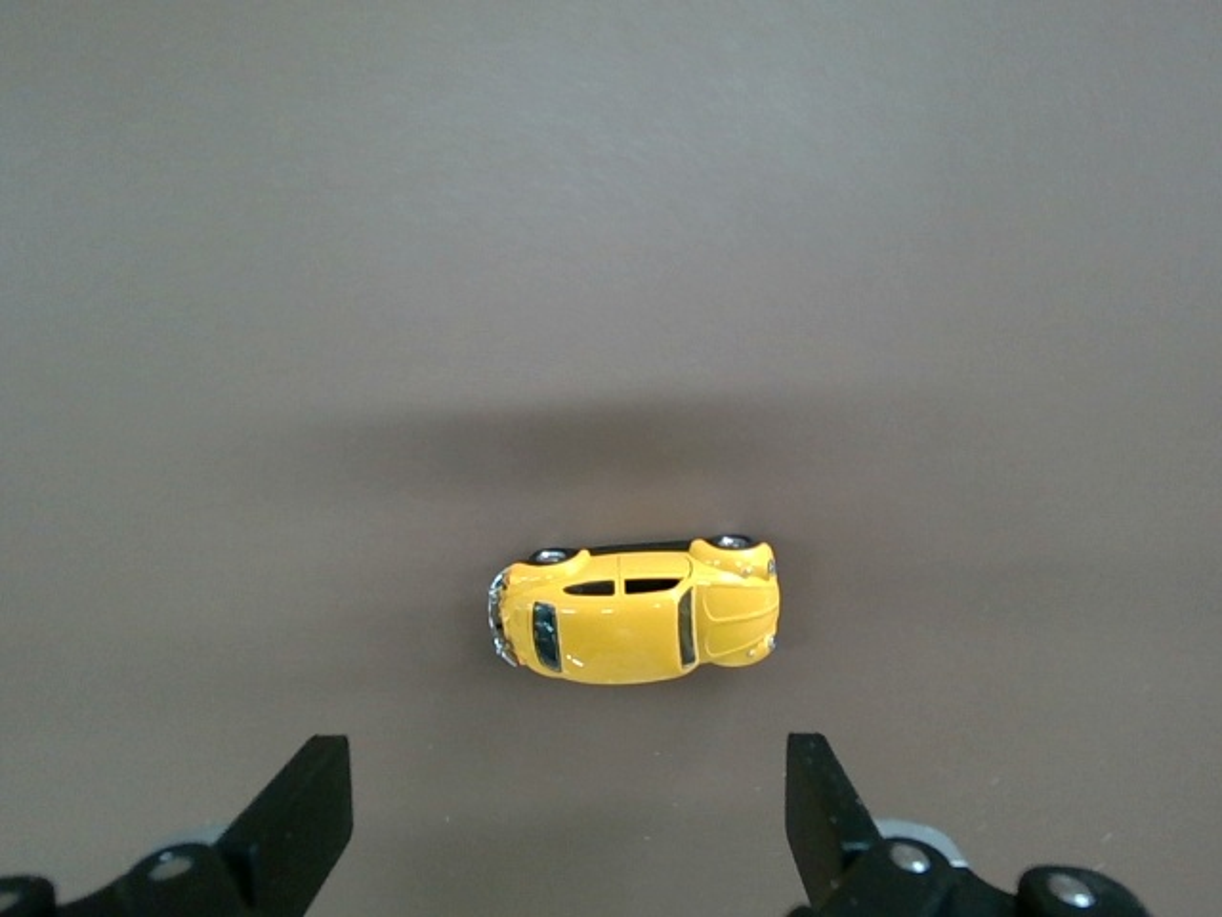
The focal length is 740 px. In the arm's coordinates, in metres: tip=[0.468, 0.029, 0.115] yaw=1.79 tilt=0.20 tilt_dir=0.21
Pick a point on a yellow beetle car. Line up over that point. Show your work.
Yellow beetle car: at (617, 612)
Spot straight below the gripper: (590, 535)
Gap right in the picture ~ 0.010 m
Gap up in the picture ~ -0.015 m
Picture right, in the arm's axes = (cos(yaw), sin(yaw)) = (cos(1.79), sin(1.79)) = (-0.217, 0.976)
Picture up, in the arm's axes = (-sin(yaw), cos(yaw)) = (-0.976, -0.217)
Move = gap right * picture right + gap up * picture up = 0.010 * (-0.217, 0.976) + (-0.015) * (-0.976, -0.217) = (0.012, 0.013) m
Goal = tip + move = (0.468, 0.029) + (0.012, 0.013) = (0.480, 0.042) m
Length of the move = sqrt(0.012**2 + 0.013**2) = 0.018 m
Lined up already (within 0.02 m)? 0.018 < 0.02, so yes
